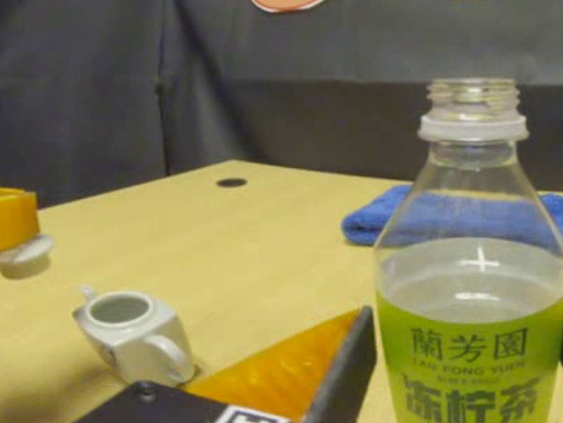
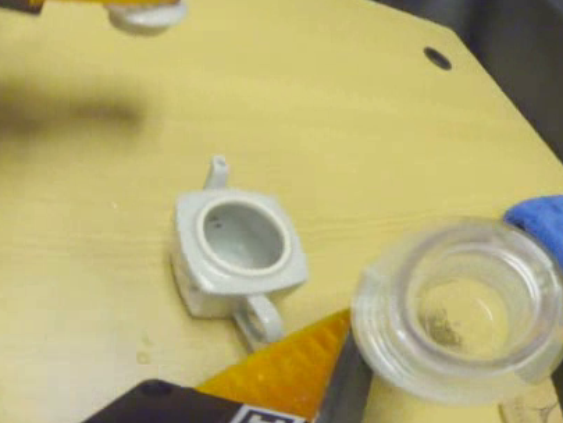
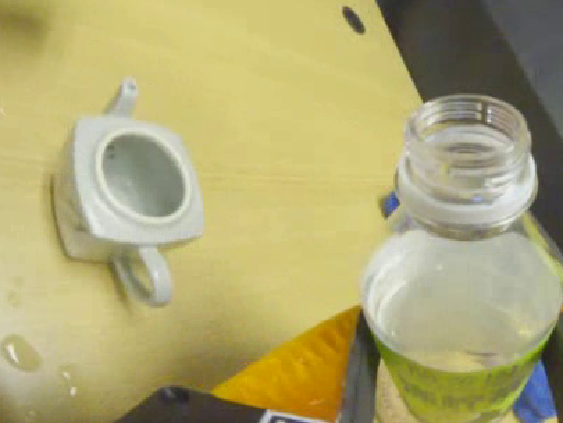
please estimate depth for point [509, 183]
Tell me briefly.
Roughly 81 mm.
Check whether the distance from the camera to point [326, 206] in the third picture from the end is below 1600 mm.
Yes.
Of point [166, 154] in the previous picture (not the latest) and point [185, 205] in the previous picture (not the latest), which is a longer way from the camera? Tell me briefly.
That would be point [166, 154] in the previous picture (not the latest).
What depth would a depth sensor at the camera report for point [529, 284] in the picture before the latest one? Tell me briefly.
It's about 100 mm away.
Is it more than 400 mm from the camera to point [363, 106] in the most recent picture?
Yes.
